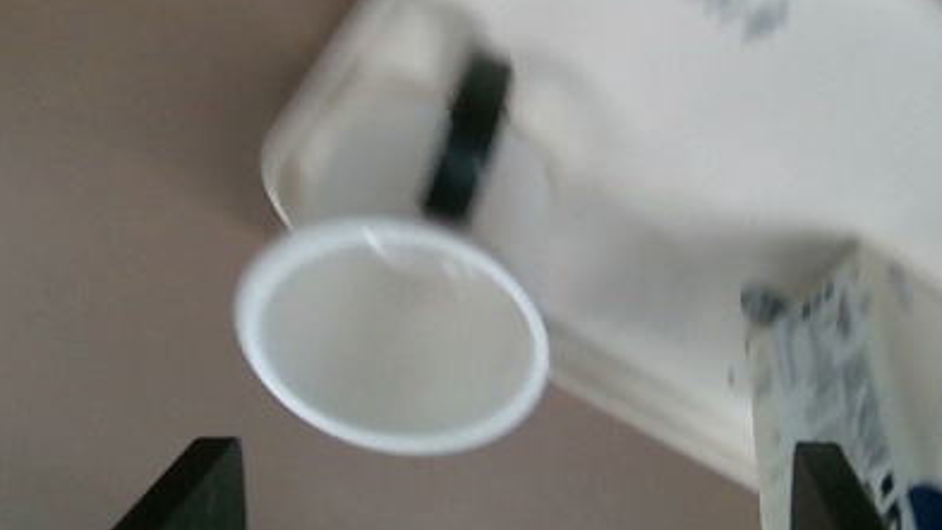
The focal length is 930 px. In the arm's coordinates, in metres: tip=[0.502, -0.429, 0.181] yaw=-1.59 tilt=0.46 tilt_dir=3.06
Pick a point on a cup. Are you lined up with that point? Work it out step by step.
Cup: at (389, 320)
Going straight down, the gripper lands at: (559, 41)
Gap right in the picture: about -0.064 m
Gap up in the picture: about -0.097 m
Picture right, in the arm's axes = (cos(yaw), sin(yaw)) = (cos(-1.59), sin(-1.59)) = (-0.019, -1.000)
Picture up, in the arm's axes = (-sin(yaw), cos(yaw)) = (1.000, -0.019)
Move = gap right * picture right + gap up * picture up = -0.064 * (-0.019, -1.000) + (-0.097) * (1.000, -0.019) = (-0.096, 0.066) m
Goal = tip + move = (0.502, -0.429) + (-0.096, 0.066) = (0.406, -0.363) m
Distance to move = sqrt((-0.096)^2 + 0.066^2) = 0.116 m
Lined up (within 0.02 m)? 0.116 >= 0.02, so no
